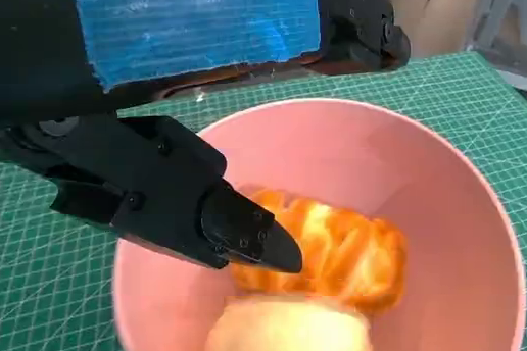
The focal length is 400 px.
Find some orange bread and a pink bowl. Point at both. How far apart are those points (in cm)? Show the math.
Orange bread: pixel (354, 253), depth ≈ 22.9 cm
Pink bowl: pixel (347, 154), depth ≈ 29.0 cm
Offset in the image plane ≈ 5.1 cm
Depth offset = 29.0 − 22.9 = 6.1 cm
Straight-line distance = √(offset in the image plane² + depth offset²) = √(5.1² + 6.1²) = 8.0 cm
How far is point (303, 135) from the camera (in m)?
0.283
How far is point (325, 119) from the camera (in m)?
0.282
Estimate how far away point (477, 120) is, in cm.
40.5
